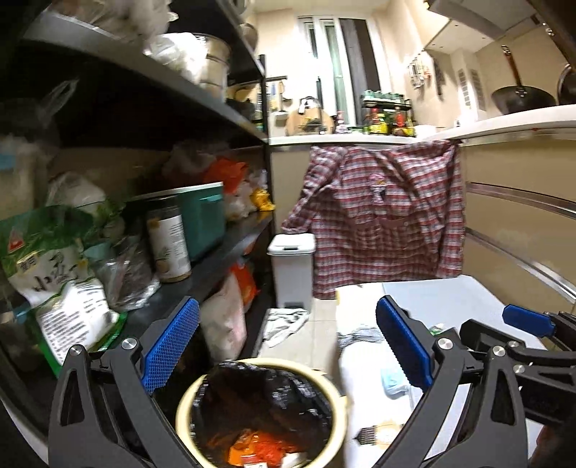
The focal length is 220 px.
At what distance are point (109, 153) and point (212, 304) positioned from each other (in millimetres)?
559

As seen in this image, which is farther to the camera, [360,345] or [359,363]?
[360,345]

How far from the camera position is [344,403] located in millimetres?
280

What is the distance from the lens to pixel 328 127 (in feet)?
4.682

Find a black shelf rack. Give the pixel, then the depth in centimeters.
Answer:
(216, 244), 54.3 centimeters

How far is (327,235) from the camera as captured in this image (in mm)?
1114

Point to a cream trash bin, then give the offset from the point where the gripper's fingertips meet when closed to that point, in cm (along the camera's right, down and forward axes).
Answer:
[261,414], offset (-5.3, 32.0, 19.8)

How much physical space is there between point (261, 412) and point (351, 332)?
0.253m

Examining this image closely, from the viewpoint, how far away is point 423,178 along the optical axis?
76.0 cm

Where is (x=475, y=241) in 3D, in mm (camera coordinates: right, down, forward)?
(682, 26, 594)

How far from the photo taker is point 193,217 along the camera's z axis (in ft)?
1.376

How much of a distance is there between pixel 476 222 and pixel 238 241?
82.3 cm

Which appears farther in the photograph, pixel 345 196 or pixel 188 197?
pixel 345 196

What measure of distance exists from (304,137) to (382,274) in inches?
31.65

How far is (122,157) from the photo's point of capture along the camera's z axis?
1.775ft

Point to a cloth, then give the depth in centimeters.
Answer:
(284, 323), 91.6 centimeters

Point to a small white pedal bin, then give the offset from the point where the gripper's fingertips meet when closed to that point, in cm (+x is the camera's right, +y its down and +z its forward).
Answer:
[291, 267], offset (1.4, 10.4, 80.7)

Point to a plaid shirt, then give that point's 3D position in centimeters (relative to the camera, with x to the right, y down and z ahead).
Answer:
(385, 216), at (45.9, -8.5, 98.7)

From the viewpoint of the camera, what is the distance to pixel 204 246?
0.472m

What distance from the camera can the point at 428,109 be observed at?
42.51 inches

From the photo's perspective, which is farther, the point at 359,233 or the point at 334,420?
the point at 359,233

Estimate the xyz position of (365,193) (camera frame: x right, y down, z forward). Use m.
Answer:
(0.377, -0.205, 1.035)
